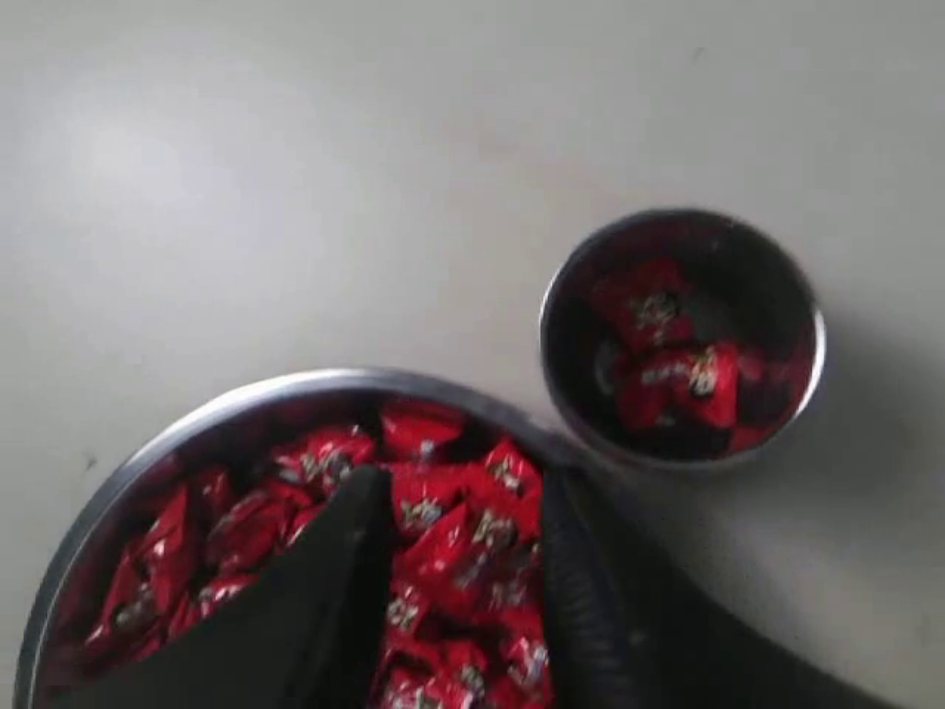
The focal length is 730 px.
Question: Looking at this frame, how far are the fingertips from the bowl at pixel column 743, row 299? (Unit: inches)
Answer: 4.7 inches

